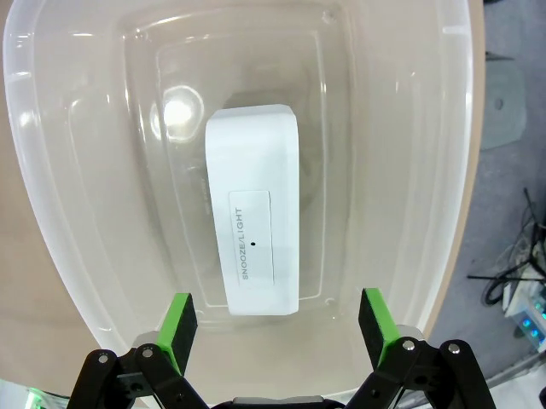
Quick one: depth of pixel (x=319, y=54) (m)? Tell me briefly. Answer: Measured from the camera, pixel (x=319, y=54) is 0.195 m away.
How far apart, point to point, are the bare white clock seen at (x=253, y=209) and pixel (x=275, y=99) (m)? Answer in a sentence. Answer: Measured in 3D, the distance from the bare white clock seen at (x=253, y=209) to pixel (x=275, y=99) is 0.092 m.
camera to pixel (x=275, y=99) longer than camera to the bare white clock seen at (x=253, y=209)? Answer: yes
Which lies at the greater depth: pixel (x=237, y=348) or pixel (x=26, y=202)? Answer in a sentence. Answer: Of pixel (x=237, y=348) and pixel (x=26, y=202), the camera is farther from pixel (x=237, y=348).
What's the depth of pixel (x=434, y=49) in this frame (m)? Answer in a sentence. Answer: From the look of it, pixel (x=434, y=49) is 0.120 m from the camera.
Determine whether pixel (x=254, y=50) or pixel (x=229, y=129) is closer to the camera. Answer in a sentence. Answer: Measured from the camera, the closer of pixel (x=254, y=50) and pixel (x=229, y=129) is pixel (x=229, y=129).
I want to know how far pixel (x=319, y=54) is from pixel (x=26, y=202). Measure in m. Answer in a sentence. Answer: In the real scene, pixel (x=319, y=54) and pixel (x=26, y=202) are separated by 0.285 m, point to point.
